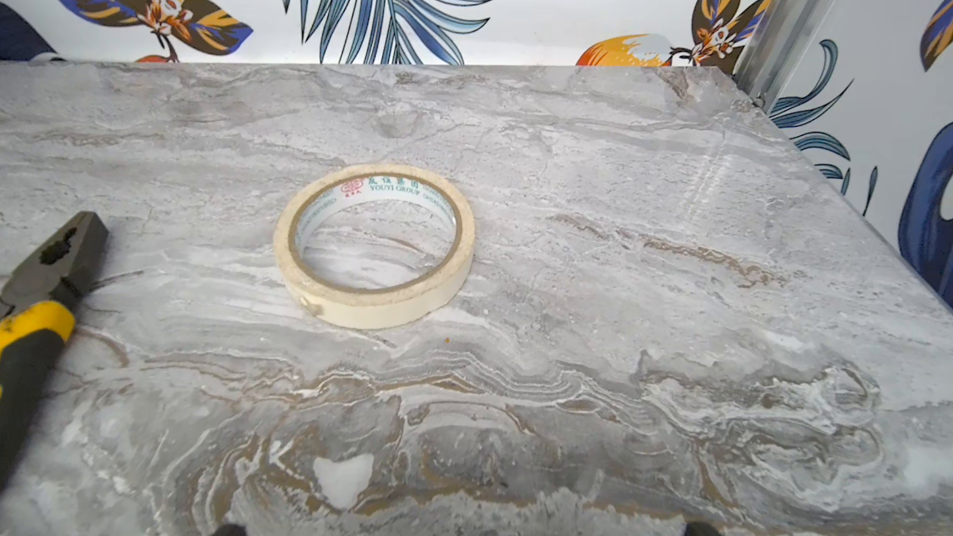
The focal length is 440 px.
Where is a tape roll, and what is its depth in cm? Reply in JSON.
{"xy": [355, 308], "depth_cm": 19.1}
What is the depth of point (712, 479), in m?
0.17
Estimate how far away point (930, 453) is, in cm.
17.8
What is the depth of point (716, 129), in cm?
32.6
